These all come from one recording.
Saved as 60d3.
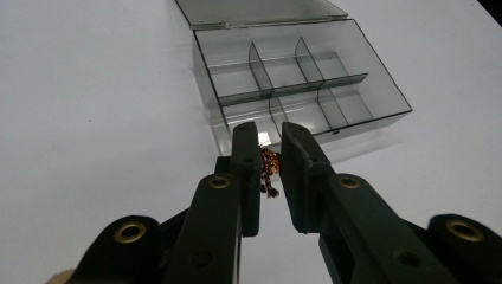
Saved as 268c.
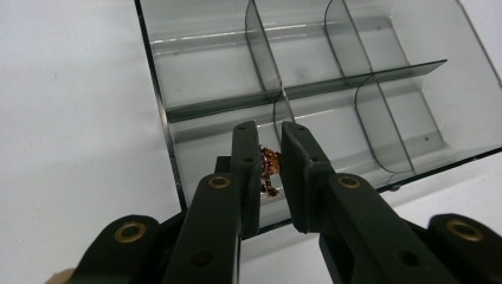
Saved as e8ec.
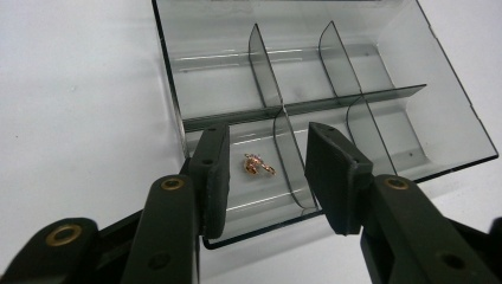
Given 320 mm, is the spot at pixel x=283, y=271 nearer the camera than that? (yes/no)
Yes
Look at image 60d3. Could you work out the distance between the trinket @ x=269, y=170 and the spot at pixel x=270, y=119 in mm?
157 mm
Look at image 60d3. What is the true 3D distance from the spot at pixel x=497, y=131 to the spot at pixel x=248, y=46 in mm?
Approximately 346 mm.
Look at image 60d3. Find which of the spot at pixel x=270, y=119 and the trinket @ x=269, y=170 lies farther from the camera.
I think the spot at pixel x=270, y=119.
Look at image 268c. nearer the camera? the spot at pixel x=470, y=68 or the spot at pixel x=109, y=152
Closer: the spot at pixel x=109, y=152
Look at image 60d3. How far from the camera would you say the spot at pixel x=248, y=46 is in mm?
I'd estimate 267 mm.
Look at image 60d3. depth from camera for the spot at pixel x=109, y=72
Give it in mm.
239 mm from the camera.
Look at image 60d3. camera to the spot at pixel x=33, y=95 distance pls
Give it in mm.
About 215 mm from the camera.
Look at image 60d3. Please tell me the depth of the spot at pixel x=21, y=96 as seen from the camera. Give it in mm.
Depth: 212 mm.
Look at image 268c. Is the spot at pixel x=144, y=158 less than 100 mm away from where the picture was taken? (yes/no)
No
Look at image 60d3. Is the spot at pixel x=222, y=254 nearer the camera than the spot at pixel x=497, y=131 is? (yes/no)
Yes
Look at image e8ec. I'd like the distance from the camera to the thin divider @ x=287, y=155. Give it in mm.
Roughly 157 mm.
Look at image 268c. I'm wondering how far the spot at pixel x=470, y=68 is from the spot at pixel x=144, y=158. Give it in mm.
roughly 196 mm
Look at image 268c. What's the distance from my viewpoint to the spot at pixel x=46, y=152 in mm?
Close to 126 mm.
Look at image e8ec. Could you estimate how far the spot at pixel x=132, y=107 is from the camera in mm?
It's about 153 mm away.
